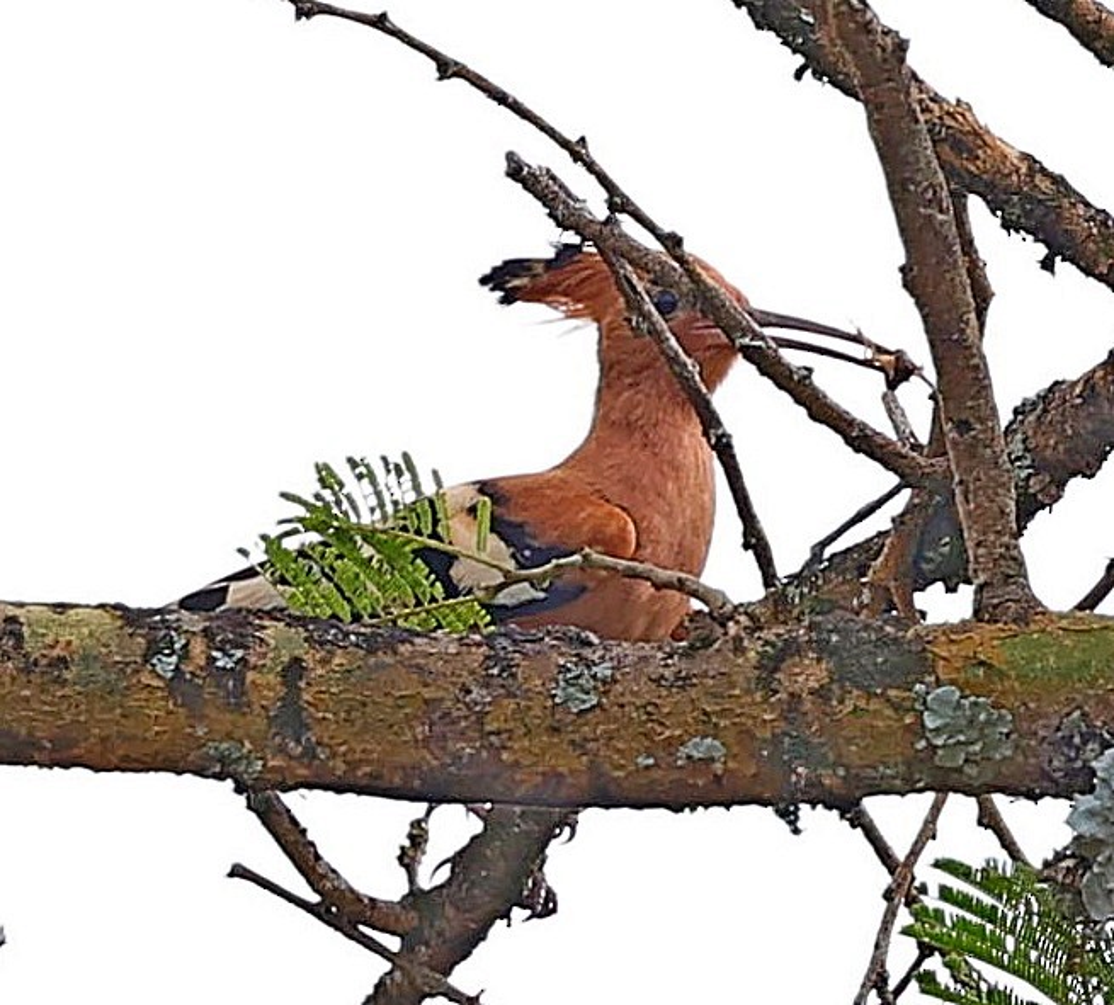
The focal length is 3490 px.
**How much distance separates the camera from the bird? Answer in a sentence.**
In camera coordinates, the bird has a depth of 1.129 meters.

